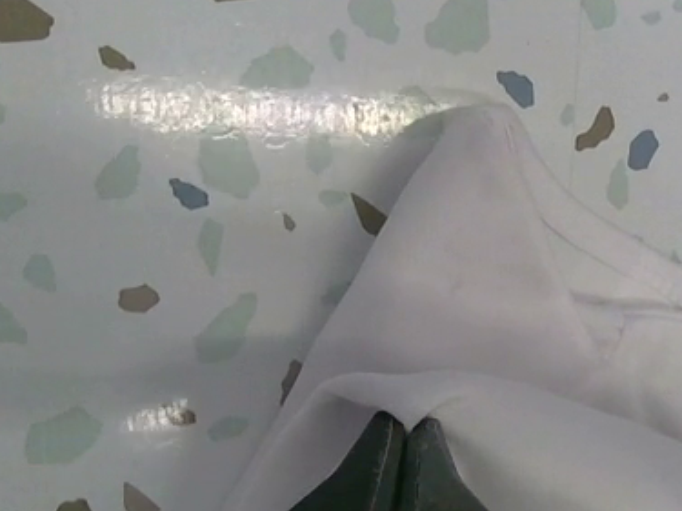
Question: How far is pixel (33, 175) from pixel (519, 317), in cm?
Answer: 14.8 cm

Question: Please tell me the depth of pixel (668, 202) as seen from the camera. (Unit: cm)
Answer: 25.4 cm

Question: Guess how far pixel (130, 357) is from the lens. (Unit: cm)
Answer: 20.4 cm

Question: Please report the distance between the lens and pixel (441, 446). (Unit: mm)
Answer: 117 mm

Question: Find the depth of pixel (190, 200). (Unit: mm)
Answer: 204 mm

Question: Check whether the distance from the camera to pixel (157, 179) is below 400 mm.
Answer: yes

